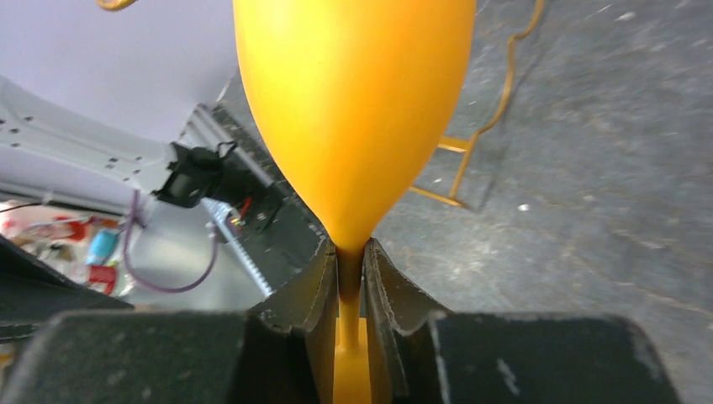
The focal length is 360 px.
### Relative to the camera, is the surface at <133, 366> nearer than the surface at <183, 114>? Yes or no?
Yes.

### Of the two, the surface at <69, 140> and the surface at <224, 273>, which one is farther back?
The surface at <224, 273>.

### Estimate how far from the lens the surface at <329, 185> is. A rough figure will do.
11 cm.

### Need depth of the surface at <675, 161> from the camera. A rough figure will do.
29 cm.

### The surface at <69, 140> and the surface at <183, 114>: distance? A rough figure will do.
42 cm.

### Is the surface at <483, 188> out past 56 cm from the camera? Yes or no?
No.

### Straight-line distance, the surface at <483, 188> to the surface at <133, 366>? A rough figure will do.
39 cm.

